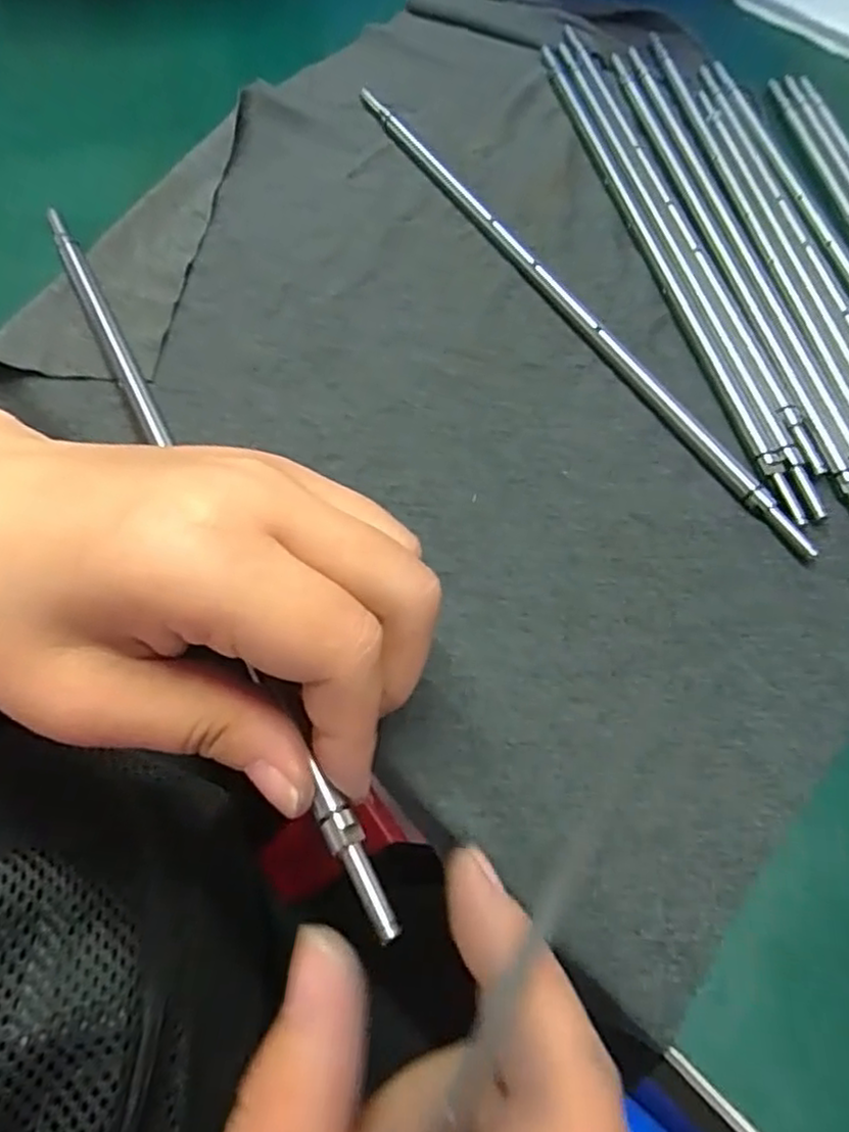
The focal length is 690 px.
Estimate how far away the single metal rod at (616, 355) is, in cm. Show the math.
Edges: (361, 100), (814, 559)
True size ≈ 25.2 cm
Apparent size = √((814 − 361)² + (559 − 100)²) = 645 px
Depth = focal length × true size ÷ apparent size = 690 × 25.2 ÷ 645 = 27.0 cm
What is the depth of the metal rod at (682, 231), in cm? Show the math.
Edges: (622, 53), (848, 515)
True size ≈ 21.9 cm
Apparent size = √((848 − 622)² + (515 − 53)²) = 514 px
Depth = focal length × true size ÷ apparent size = 690 × 21.9 ÷ 514 = 29.4 cm
